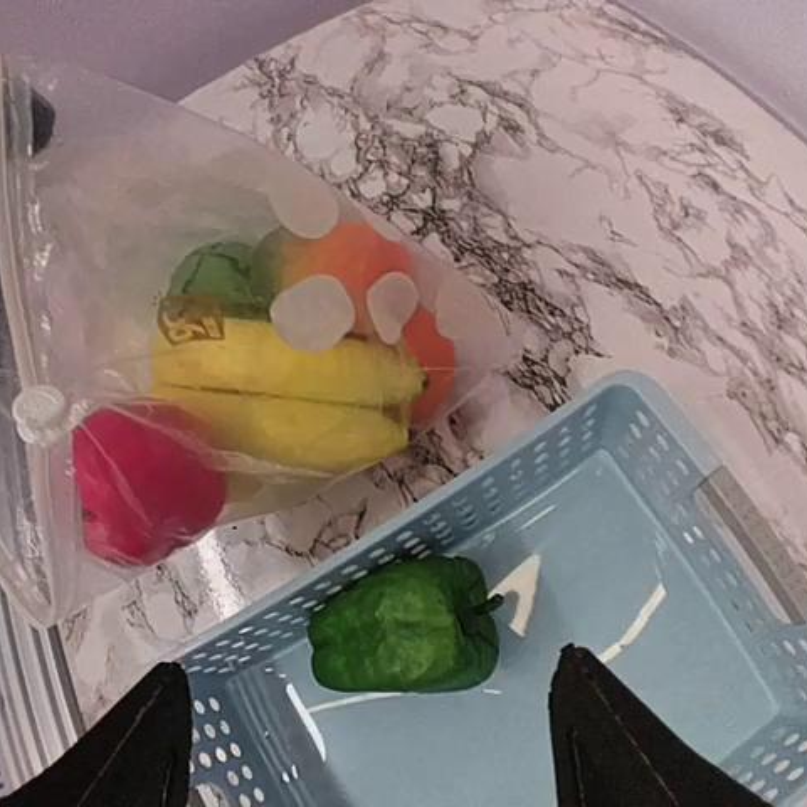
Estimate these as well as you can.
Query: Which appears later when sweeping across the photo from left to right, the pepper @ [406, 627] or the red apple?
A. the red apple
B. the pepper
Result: B.
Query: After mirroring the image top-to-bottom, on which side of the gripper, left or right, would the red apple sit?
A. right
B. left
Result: B.
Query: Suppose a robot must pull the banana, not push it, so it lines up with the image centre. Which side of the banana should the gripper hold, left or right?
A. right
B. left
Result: A.
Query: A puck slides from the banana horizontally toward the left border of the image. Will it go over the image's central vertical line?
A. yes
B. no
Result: B.
